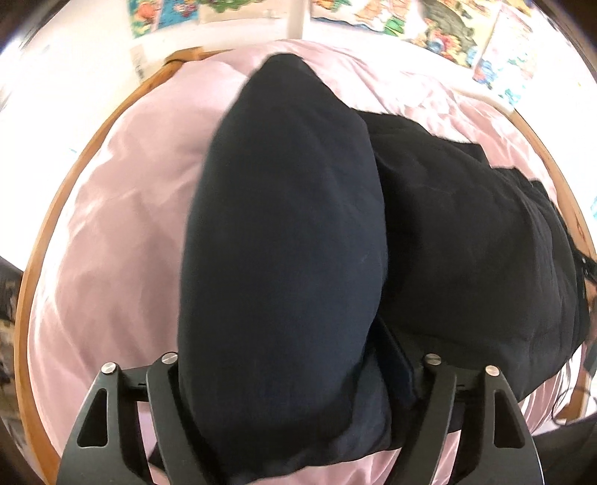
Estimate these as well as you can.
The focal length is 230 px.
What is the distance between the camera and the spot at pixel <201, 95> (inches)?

That's 9.1 in.

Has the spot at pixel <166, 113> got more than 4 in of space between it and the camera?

Yes

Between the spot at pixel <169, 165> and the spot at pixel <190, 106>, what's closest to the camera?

That would be the spot at pixel <169, 165>.

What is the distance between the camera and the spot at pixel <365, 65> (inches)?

Roughly 13.1 in.

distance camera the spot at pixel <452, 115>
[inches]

It's roughly 14.8 in from the lens.

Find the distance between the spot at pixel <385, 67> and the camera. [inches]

The depth is 13.7 in.

